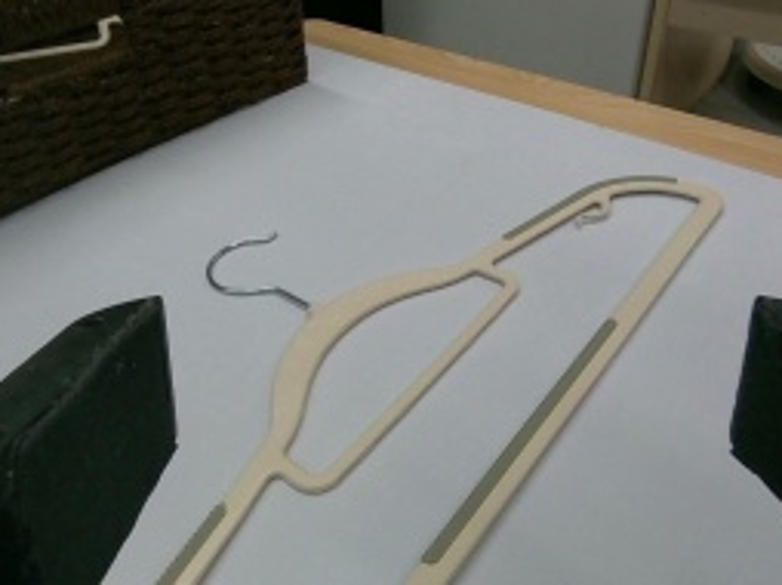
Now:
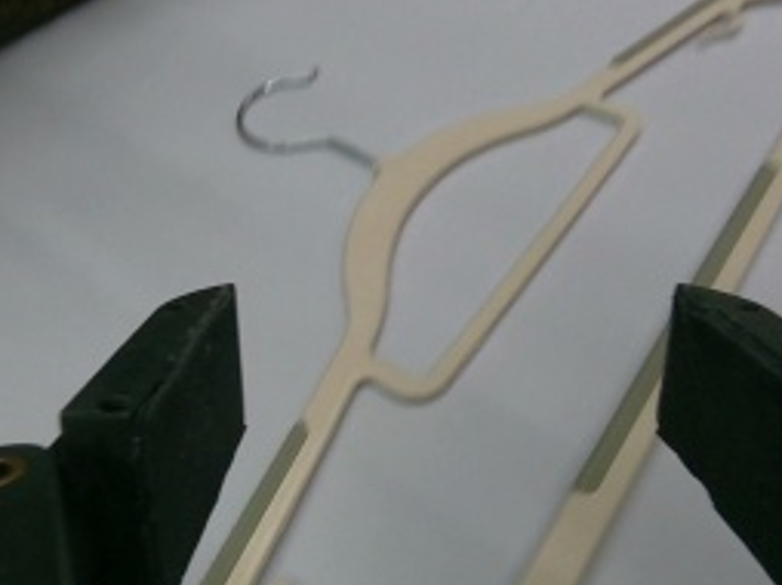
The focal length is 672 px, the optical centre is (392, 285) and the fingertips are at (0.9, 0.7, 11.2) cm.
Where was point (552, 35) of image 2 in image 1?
[464, 213]
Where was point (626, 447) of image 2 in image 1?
[466, 530]
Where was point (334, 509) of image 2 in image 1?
[237, 572]
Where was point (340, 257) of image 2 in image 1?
[271, 379]
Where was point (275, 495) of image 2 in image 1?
[193, 559]
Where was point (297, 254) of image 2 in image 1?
[237, 376]
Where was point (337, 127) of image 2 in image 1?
[284, 280]
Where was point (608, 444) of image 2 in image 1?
[453, 527]
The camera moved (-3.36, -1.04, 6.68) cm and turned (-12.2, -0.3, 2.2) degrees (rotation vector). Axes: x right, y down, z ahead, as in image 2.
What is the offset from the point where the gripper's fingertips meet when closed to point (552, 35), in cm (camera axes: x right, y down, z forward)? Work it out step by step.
Same point in image 1: (464, 213)
Lens distortion: small
With the camera's turn undone = (464, 213) rotated by (12.2, 0.3, -2.2) degrees = (465, 60)
Shift in x = 465 - 552 = -87 px
Pixels from centre = 465 - 392 = 73 px
Depth = (focal length * move right - pixels from centre * move ahead) / shift = (672 * (-3.36) - 73 * 6.68) / (-87) = (-2257.92 - 487.64) / (-87) = -2745.56 / (-87) = 31.6 cm
Right of the camera = (x - centre x) * depth / focal length = (552 - 392) * 31.6 / 672 = 7.5 cm
Down from the camera = (y - centre y) * depth / focal length = (35 - 285) * 31.6 / 672 = -11.8 cm
From the fingertips = (right, down, depth) - fingertips = (7.5, -11.8, 31.6) - (0.9, 0.7, 11.2) = (6.6, -12.5, 20.4) cm
Would closing now pinch that exact spot? no
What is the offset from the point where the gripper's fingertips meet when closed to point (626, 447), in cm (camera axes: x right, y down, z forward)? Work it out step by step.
Same point in image 1: (466, 530)
Lens distortion: small
With the camera's turn undone = (466, 530) rotated by (12.2, 0.3, -2.2) degrees = (472, 375)
Shift in x = 472 - 626 = -154 px
Pixels from centre = 472 - 392 = 80 px
Depth = (focal length * move right - pixels from centre * move ahead) / shift = (672 * (-3.36) - 80 * 6.68) / (-154) = (-2257.92 - 534.4) / (-154) = -2792.32 / (-154) = 18.1 cm
Right of the camera = (x - centre x) * depth / focal length = (626 - 392) * 18.1 / 672 = 6.3 cm
Down from the camera = (y - centre y) * depth / focal length = (447 - 285) * 18.1 / 672 = 4.4 cm
From the fingertips = (right, down, depth) - fingertips = (6.3, 4.4, 18.1) - (0.9, 0.7, 11.2) = (5.4, 3.7, 6.9) cm
Would closing now pinch that exact spot? no
